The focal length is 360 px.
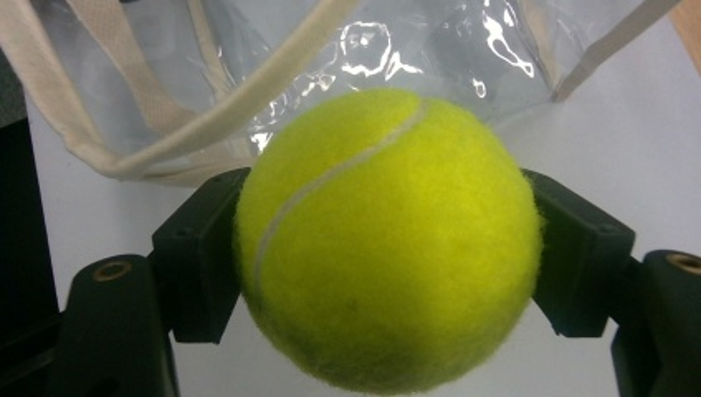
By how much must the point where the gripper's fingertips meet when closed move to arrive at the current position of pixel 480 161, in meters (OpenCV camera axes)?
(0.018, -0.014, -0.038)

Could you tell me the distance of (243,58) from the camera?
10.66 inches

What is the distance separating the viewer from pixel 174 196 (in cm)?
24.8

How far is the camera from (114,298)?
0.062 metres

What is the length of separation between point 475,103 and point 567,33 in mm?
97

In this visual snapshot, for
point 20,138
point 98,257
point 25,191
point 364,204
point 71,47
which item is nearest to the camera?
point 364,204

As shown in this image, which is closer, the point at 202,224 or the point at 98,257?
the point at 202,224

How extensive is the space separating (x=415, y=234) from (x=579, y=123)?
0.881ft

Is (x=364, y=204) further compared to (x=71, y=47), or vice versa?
(x=71, y=47)

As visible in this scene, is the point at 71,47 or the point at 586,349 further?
the point at 71,47

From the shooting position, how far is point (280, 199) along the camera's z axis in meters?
0.072

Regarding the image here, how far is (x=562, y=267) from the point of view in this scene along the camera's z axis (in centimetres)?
7.9

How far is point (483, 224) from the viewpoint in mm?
69

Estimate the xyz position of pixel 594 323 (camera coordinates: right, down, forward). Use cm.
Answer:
(5.3, 2.7, 7.7)

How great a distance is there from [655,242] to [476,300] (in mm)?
271

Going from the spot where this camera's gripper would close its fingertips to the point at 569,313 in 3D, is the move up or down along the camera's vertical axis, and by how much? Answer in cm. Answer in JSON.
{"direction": "down", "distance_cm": 1.9}

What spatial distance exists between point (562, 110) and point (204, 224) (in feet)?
0.932

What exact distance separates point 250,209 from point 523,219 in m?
0.058

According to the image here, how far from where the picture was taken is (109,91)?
26.1 centimetres

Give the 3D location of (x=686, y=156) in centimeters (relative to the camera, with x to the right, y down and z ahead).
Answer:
(25.2, -3.1, 26.7)

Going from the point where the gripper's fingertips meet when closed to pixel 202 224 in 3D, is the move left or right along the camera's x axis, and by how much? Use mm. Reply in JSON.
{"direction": "left", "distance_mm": 40}

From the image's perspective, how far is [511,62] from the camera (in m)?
0.274

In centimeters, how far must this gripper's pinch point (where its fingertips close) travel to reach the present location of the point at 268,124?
17.1

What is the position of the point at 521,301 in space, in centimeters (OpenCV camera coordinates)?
(3.6, 2.2, 7.6)

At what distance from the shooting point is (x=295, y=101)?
10.38 inches

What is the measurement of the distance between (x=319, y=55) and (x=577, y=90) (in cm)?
20.0

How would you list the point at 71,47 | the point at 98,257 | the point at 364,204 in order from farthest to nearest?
the point at 71,47
the point at 98,257
the point at 364,204
